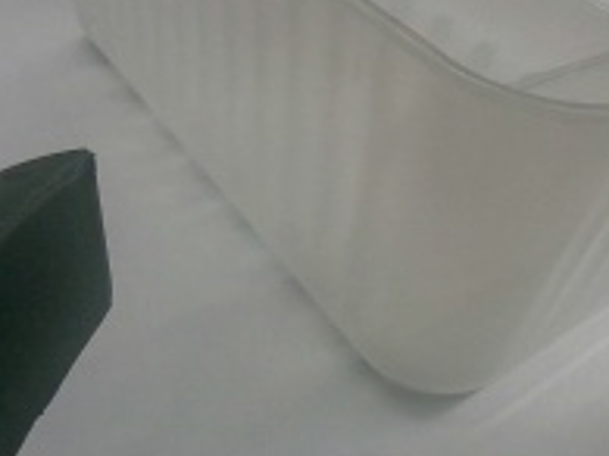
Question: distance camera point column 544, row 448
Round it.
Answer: 6 in

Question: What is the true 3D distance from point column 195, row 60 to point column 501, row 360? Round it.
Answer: 4 in

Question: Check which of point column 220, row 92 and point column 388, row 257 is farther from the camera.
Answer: Point column 220, row 92

